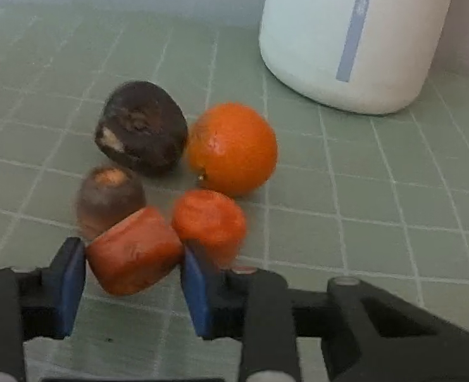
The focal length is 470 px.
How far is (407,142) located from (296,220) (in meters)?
0.12

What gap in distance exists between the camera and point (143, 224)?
132 millimetres

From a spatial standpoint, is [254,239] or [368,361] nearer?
[368,361]

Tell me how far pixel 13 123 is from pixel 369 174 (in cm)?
21.1

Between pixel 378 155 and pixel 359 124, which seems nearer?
pixel 378 155

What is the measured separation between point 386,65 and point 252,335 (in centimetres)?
25.8

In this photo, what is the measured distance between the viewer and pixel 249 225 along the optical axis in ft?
0.74

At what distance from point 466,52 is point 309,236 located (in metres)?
0.32

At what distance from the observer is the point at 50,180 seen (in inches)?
8.78

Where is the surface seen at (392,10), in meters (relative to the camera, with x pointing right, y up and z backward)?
(0.102, 0.107, -0.267)

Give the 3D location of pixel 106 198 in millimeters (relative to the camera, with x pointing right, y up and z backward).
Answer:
(-52, -3, -187)

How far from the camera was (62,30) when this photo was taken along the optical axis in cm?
35.0

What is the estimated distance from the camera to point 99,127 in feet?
0.74

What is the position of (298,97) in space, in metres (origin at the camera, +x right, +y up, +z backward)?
(0.046, 0.064, -0.324)

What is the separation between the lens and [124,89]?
235mm

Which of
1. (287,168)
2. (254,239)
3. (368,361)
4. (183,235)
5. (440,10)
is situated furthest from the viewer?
(440,10)

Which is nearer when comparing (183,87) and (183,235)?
(183,235)

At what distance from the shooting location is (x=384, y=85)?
0.987ft

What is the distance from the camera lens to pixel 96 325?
0.17 m

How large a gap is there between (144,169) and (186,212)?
0.05 m

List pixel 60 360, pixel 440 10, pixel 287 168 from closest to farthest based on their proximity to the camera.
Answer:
pixel 60 360
pixel 287 168
pixel 440 10

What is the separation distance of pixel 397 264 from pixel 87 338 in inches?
5.74

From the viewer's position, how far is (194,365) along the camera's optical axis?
0.544ft
